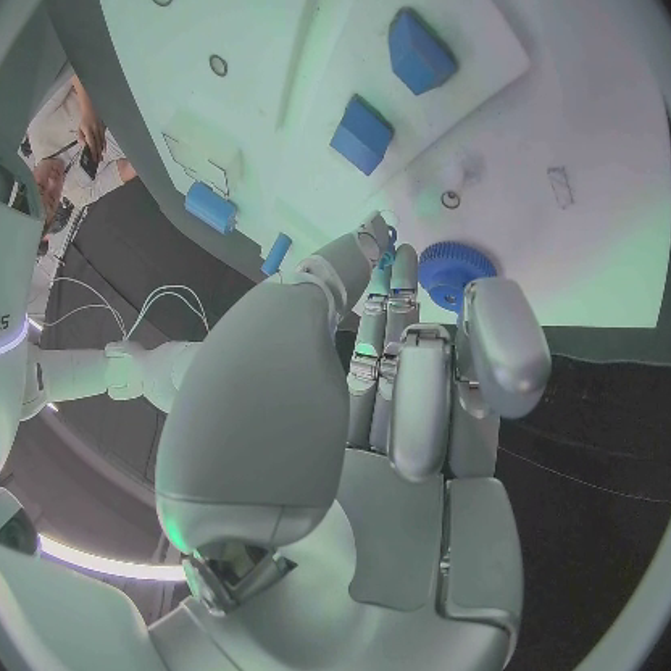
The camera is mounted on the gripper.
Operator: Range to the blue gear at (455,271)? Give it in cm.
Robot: About 11.6 centimeters from the camera.
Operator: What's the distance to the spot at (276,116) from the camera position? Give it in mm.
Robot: The spot at (276,116) sits about 96 millimeters away.
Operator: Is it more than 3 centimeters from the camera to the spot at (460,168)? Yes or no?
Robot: Yes.
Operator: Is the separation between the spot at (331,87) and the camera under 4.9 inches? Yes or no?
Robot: Yes.
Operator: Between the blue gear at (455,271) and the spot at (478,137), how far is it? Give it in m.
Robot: I get 0.063 meters.
